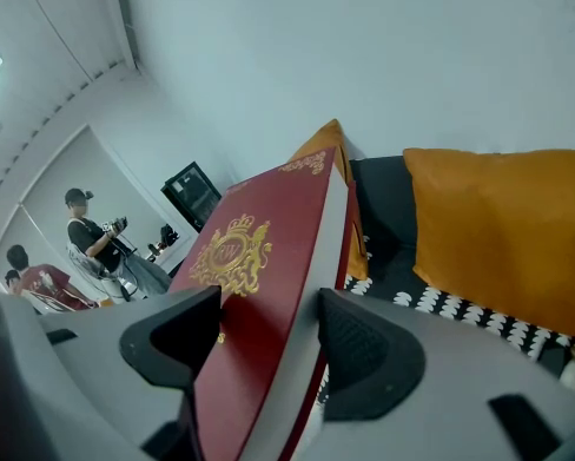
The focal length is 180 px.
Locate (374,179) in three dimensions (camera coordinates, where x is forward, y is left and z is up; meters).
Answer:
(0.548, -0.289, 0.160)

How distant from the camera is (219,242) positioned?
13.1 centimetres

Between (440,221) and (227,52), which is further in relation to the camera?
(227,52)

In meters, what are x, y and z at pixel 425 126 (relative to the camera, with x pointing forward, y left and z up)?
(0.355, -0.368, 0.254)

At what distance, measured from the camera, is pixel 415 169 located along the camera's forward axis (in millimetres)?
321

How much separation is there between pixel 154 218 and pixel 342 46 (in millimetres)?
2762

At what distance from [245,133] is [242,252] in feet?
3.823

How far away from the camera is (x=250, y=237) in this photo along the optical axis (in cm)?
11.7

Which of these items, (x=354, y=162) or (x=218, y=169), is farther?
(x=218, y=169)

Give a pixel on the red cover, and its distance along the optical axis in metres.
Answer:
(250, 294), 0.099 metres

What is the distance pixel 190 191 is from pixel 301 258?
1.847 meters

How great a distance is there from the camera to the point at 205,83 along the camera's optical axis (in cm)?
85.9

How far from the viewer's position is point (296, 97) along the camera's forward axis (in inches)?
22.35

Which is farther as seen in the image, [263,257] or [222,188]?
[222,188]

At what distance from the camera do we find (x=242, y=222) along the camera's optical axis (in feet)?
0.419

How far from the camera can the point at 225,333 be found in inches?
3.71

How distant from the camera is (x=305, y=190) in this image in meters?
0.113

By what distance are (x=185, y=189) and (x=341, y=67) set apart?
66.44 inches
